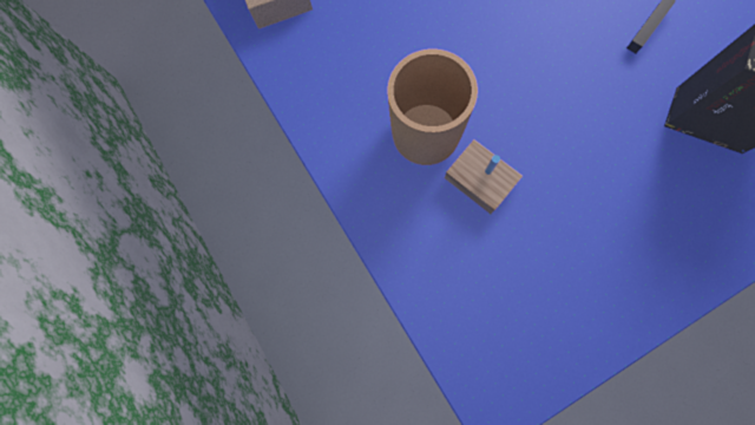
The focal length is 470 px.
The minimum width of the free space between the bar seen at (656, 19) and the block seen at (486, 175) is 20 cm.
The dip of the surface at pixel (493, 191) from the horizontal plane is 0 deg.
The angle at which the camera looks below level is 78 deg.
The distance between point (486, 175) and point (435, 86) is 10 cm.
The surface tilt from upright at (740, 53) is 0 deg.
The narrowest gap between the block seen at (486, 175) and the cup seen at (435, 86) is 1 cm.
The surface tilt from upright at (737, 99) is 0 deg.
